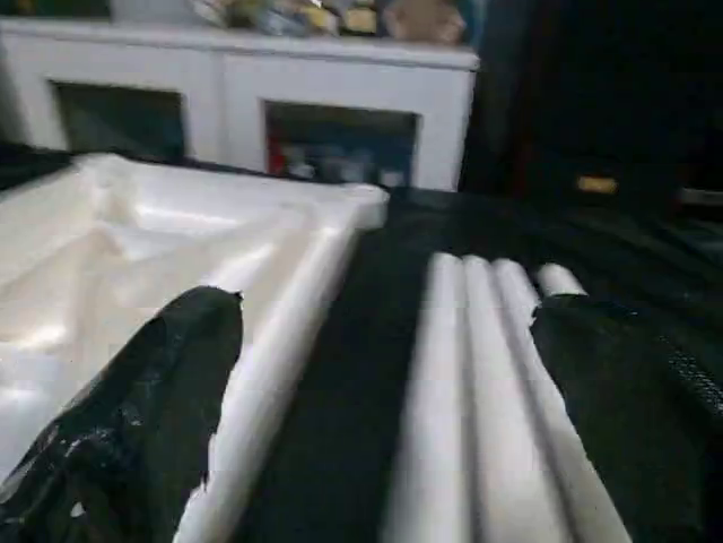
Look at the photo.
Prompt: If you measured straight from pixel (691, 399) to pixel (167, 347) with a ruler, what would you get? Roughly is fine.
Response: 8cm

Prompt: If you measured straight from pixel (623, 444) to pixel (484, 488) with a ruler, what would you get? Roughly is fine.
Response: 16cm

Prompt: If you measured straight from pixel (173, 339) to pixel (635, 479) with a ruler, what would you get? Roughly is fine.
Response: 8cm

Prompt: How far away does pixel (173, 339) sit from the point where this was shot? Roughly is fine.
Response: 7cm

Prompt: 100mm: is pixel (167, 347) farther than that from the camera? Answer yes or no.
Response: no

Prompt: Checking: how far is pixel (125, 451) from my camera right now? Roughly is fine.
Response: 6cm

